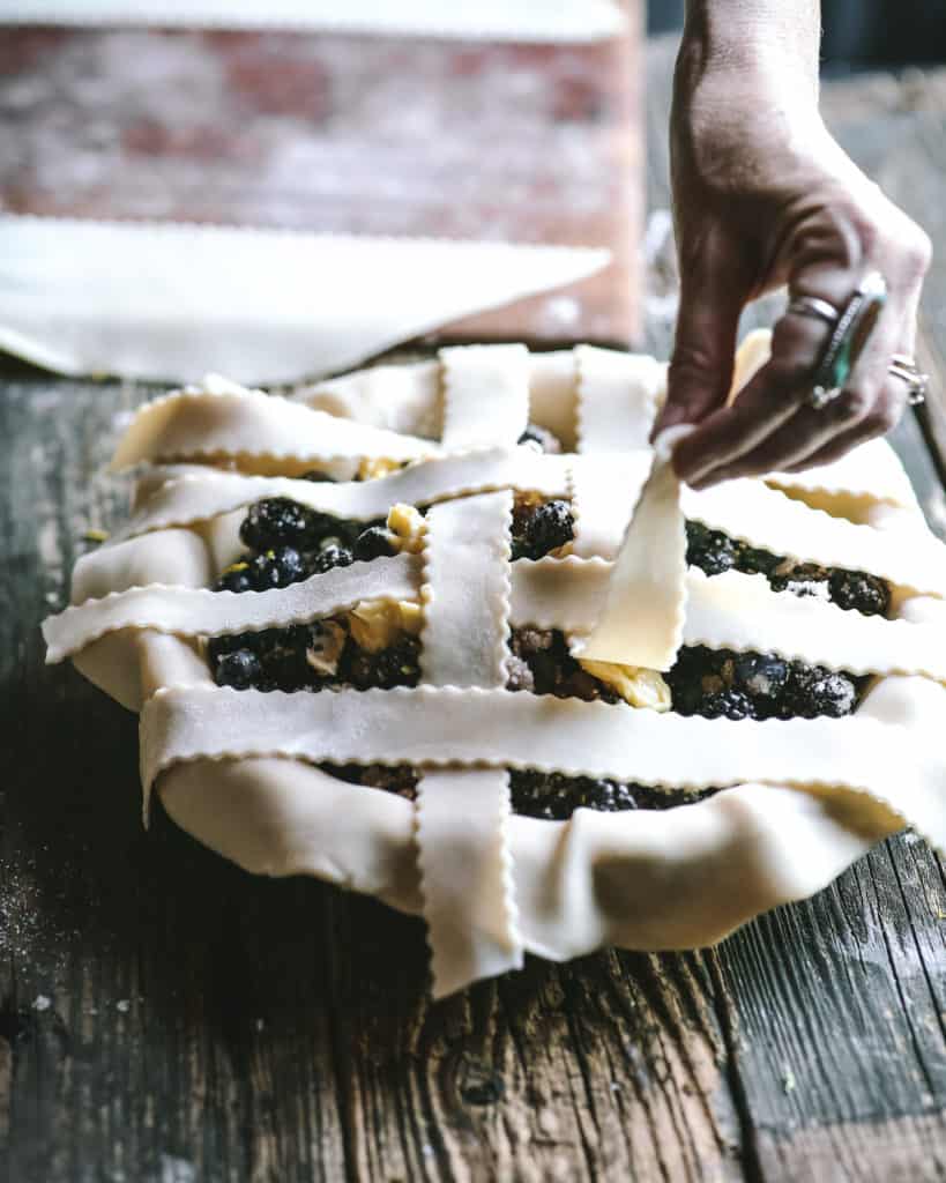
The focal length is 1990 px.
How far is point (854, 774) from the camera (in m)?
0.701
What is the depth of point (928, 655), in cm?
74.3
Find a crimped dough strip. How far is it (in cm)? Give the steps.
Position in the image: (466, 795)
Endpoints: (466, 984), (499, 422)
Size in pixels = sqrt((499 - 466)^2 + (984 - 422)^2) = 563 px
Actual size ≈ 20.0 cm
Distance from the camera = focal length * actual size / size in pixels = 1990 * 20.0 / 563 = 70.7 cm
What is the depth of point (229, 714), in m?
0.733
